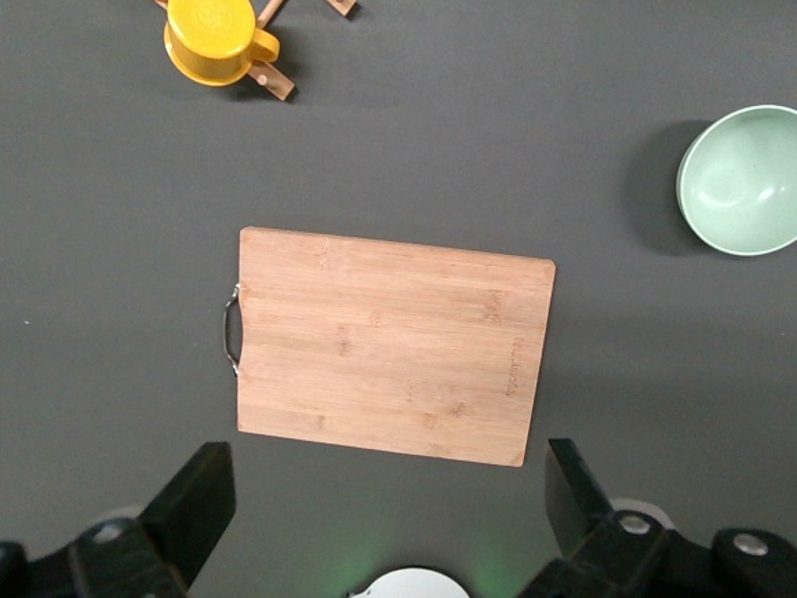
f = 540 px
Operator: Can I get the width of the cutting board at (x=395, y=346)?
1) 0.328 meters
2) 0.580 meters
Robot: 1
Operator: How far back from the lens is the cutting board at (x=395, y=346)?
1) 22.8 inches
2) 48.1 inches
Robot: 1
